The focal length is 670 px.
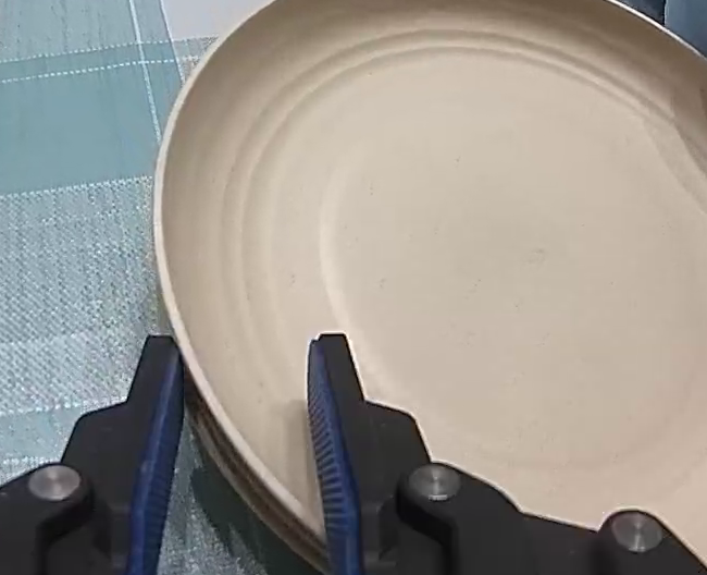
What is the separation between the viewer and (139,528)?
0.247ft

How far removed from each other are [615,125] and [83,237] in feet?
0.570

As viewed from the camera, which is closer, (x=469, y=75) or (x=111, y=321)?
(x=111, y=321)

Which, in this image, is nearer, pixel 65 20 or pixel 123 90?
pixel 123 90

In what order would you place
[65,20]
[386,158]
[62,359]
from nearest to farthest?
[62,359] < [386,158] < [65,20]

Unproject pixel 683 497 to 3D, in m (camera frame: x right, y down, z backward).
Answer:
(0.084, 0.055, -0.149)

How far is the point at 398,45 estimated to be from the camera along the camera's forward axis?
0.204 meters

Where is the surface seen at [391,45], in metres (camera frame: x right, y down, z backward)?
(0.013, -0.076, -0.203)

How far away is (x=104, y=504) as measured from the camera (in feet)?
0.253

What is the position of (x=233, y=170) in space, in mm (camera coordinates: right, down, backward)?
(-30, -30, -166)

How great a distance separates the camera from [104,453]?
0.087 metres

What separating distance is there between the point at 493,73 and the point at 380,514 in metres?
0.166

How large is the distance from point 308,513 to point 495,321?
0.081m

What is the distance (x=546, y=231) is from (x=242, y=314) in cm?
9.2

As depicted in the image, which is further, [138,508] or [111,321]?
[111,321]

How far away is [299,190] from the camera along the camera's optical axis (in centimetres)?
17.4

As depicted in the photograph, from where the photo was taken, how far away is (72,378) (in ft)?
0.520

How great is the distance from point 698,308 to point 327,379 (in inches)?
5.16

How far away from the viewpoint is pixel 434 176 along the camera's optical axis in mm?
190

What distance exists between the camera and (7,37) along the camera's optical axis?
0.232 m

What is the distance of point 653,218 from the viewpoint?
0.642 ft

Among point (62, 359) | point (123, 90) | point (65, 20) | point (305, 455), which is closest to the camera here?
point (305, 455)

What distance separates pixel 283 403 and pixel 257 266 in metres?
0.035
